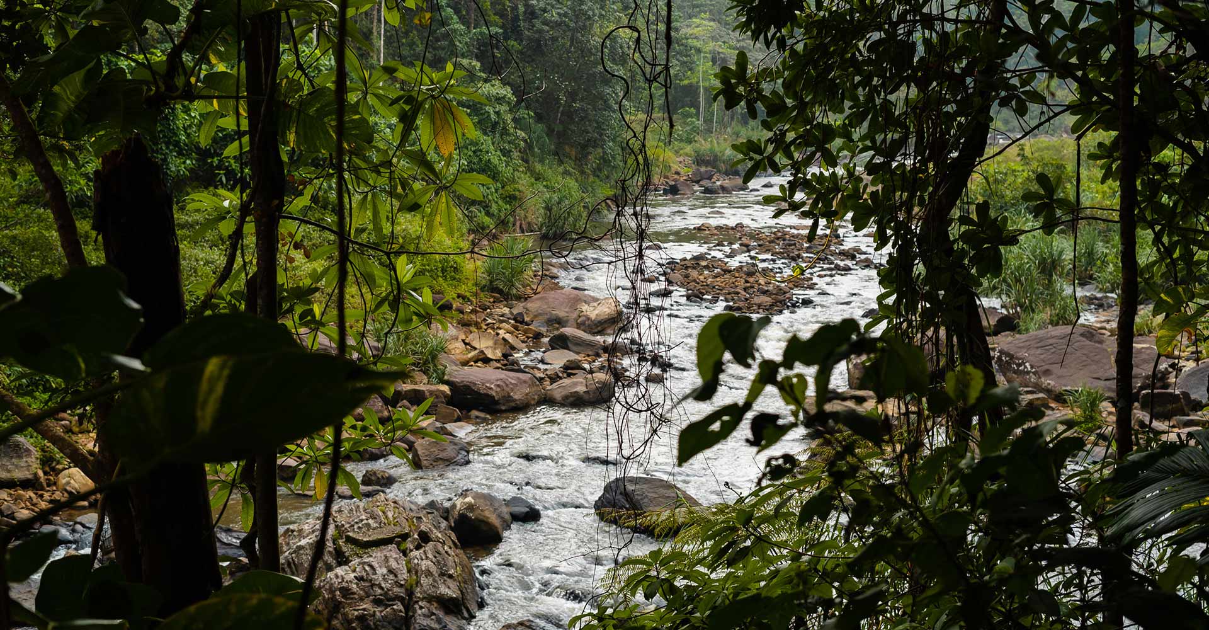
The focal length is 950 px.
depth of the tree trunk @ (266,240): 375 cm
